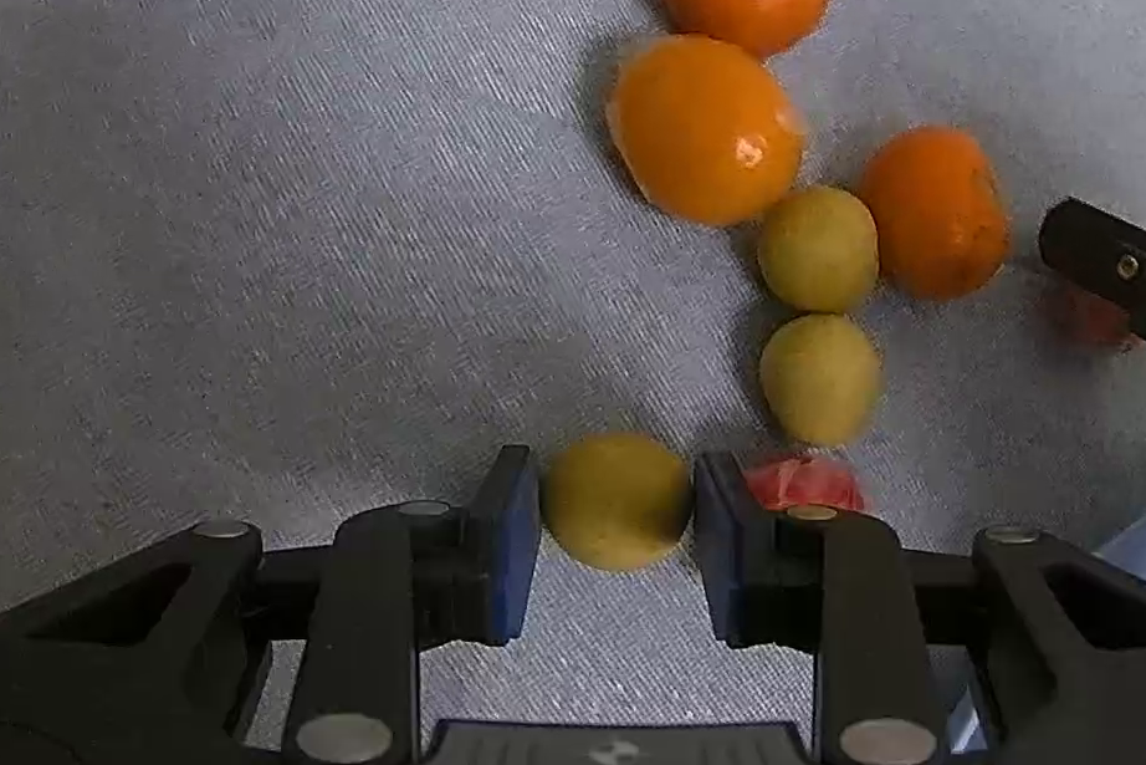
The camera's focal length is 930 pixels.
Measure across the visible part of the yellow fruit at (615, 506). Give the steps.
True size ≈ 2.4 cm
Endpoints: (611, 433), (620, 572)
Size in the image = √((620 − 611)² + (572 − 433)²) = 139 px
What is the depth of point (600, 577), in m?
0.178
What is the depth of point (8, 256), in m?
0.159
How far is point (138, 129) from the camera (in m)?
0.173
